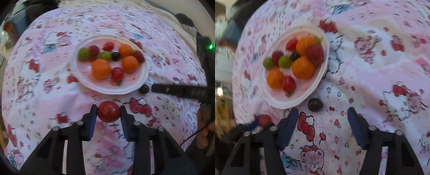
depth at the dark grape @ (315, 104) (cm) = 16
depth reading for the plate @ (322, 72) (cm) = 15
Euclidean distance the held tomato @ (264, 120) to the plate @ (322, 72) (cm) = 14
the held tomato @ (264, 120) depth estimate (cm) = 15
the surface at (243, 73) depth (from camera) (cm) = 29
Distance (the surface at (243, 73), the dark grape @ (315, 104)) (cm) = 34
camera range to the surface at (250, 56) (cm) = 30
the surface at (280, 96) vs the surface at (344, 134) closest = surface at (344, 134)
